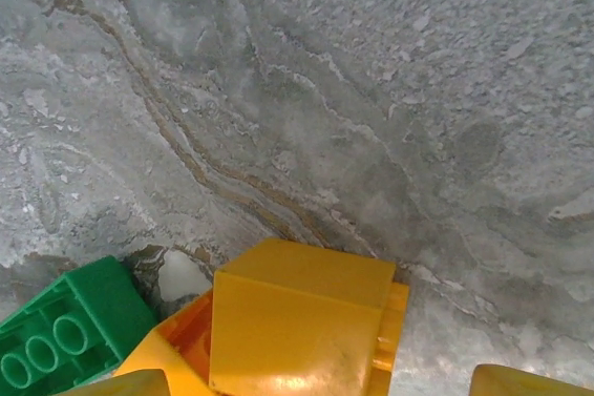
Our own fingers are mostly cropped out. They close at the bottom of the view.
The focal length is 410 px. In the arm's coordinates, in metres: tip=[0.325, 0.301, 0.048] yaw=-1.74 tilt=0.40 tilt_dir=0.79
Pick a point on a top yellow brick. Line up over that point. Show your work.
Top yellow brick: pixel (299, 342)
Going straight down, the gripper lands at: (320, 387)
Error right in the image ≈ -0.005 m
Error up in the image ≈ 0.011 m
Image right, in the arm's axes = (cos(yaw), sin(yaw)) = (cos(-1.74), sin(-1.74)) = (-0.168, -0.986)
Image up, in the arm's axes = (-sin(yaw), cos(yaw)) = (0.986, -0.168)
Move = error right · image right + error up · image up = -0.005 · (-0.168, -0.986) + 0.011 · (0.986, -0.168) = (0.012, 0.003) m
New position = tip + move = (0.325, 0.301) + (0.012, 0.003) = (0.337, 0.304) m
Length of the move = √(0.012² + 0.003²) = 0.012 m
Lined up before moving (within 0.02 m)? 0.012 < 0.02, so yes
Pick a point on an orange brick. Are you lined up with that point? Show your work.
Orange brick: pixel (184, 391)
Going straight down, the gripper lands at: (320, 387)
Error right in the image ≈ -0.036 m
Error up in the image ≈ -0.006 m
Image right, in the arm's axes = (cos(yaw), sin(yaw)) = (cos(-1.74), sin(-1.74)) = (-0.168, -0.986)
Image up, in the arm's axes = (-sin(yaw), cos(yaw)) = (0.986, -0.168)
Move = error right · image right + error up · image up = -0.036 · (-0.168, -0.986) + (-0.006) · (0.986, -0.168) = (0.000, 0.037) m
New position = tip + move = (0.325, 0.301) + (0.000, 0.037) = (0.325, 0.338) m
Length of the move = √(0.000² + 0.037²) = 0.037 m
Lined up (within 0.02 m)? 0.037 ≥ 0.02, so no
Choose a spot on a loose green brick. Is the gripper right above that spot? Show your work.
Loose green brick: pixel (58, 342)
Going straight down, the gripper lands at: (320, 387)
Error right in the image ≈ -0.089 m
Error up in the image ≈ -0.004 m
Image right, in the arm's axes = (cos(yaw), sin(yaw)) = (cos(-1.74), sin(-1.74)) = (-0.168, -0.986)
Image up, in the arm's axes = (-sin(yaw), cos(yaw)) = (0.986, -0.168)
Move = error right · image right + error up · image up = -0.089 · (-0.168, -0.986) + (-0.004) · (0.986, -0.168) = (0.011, 0.088) m
New position = tip + move = (0.325, 0.301) + (0.011, 0.088) = (0.336, 0.389) m
Length of the move = √(0.011² + 0.088²) = 0.089 m
Lined up (within 0.02 m)? 0.089 ≥ 0.02, so no
